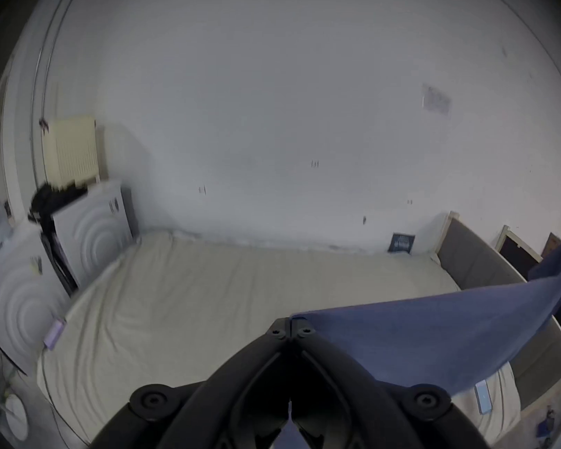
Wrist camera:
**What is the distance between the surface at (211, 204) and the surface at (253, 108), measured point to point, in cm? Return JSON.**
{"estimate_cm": 59.0}

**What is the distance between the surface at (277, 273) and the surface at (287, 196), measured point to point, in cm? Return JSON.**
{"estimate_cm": 41.8}

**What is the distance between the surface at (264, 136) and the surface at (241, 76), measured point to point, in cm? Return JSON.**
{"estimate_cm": 35.6}

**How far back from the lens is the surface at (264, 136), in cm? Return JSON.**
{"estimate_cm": 95.5}

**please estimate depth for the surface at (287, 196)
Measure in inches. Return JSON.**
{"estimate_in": 42.3}

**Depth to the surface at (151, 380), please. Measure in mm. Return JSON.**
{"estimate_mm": 418}

